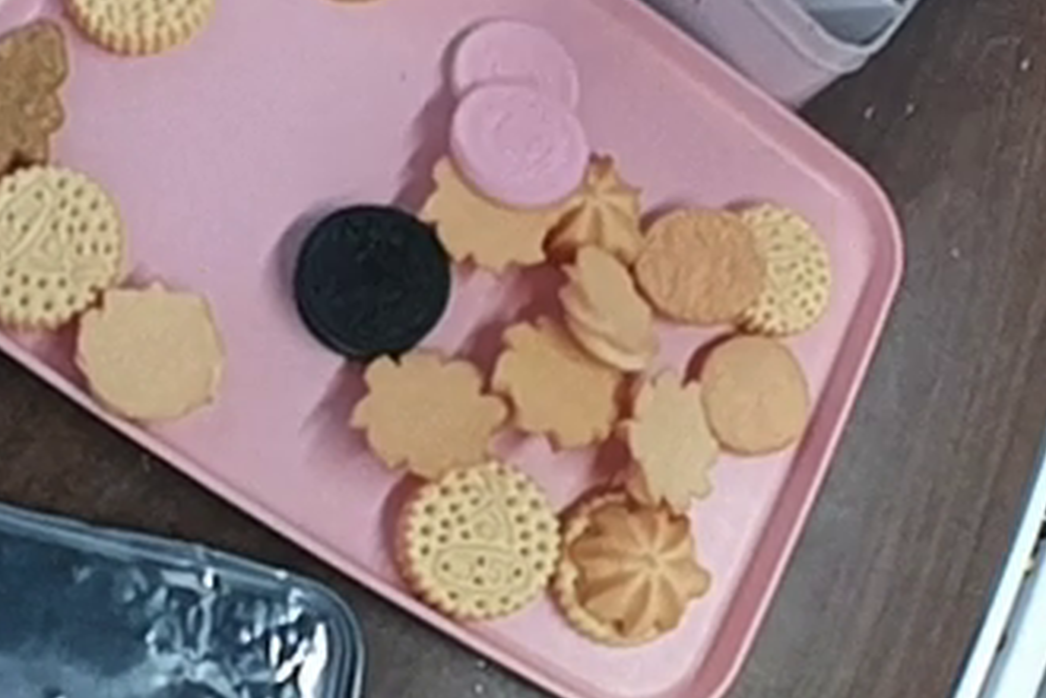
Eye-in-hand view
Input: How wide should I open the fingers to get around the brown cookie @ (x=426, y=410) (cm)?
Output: About 3.9 cm across.
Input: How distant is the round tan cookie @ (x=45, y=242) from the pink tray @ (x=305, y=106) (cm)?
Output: roughly 9.3 cm
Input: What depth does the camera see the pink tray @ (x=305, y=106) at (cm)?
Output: Somewhere near 32.7 cm.
